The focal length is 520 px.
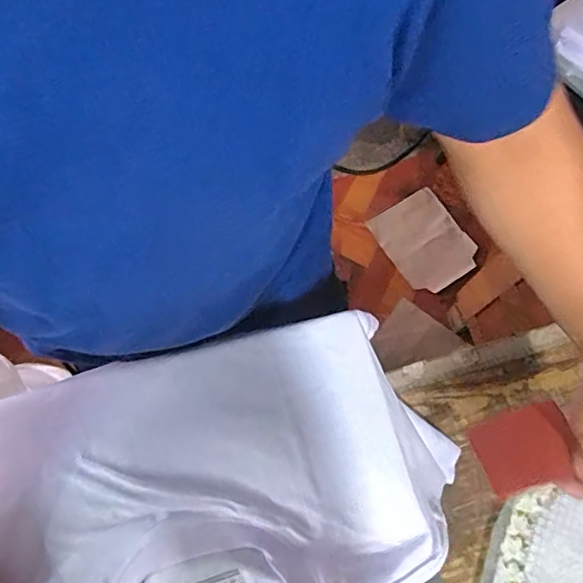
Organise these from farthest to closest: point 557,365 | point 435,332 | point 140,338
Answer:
point 435,332
point 557,365
point 140,338

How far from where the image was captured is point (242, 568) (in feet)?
1.418

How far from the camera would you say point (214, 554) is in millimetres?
435

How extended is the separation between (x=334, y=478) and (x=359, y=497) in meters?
0.025

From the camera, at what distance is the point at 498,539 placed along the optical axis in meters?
0.561

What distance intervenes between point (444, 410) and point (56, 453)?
0.401 meters

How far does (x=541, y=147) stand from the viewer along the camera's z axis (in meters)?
0.342

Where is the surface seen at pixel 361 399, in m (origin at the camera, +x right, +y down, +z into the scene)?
(0.065, 0.098, 0.485)

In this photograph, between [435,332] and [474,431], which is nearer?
[474,431]

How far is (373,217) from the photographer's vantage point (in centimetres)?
144.8

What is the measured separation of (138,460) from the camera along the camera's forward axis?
18.18 inches

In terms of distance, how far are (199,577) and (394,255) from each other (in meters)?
1.088

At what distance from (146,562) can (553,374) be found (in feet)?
1.572

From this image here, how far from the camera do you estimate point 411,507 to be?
17.95 inches

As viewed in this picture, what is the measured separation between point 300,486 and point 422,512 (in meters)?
0.108

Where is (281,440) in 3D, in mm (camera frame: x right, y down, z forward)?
(-8, 130, 468)

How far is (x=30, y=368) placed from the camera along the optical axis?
4.070 feet

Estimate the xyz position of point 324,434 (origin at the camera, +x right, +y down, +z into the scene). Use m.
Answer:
(0.030, 0.127, 0.472)

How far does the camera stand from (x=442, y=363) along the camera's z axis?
24.63 inches

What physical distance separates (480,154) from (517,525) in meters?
0.408

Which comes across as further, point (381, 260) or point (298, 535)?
point (381, 260)

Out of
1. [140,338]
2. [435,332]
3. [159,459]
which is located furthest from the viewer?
[435,332]
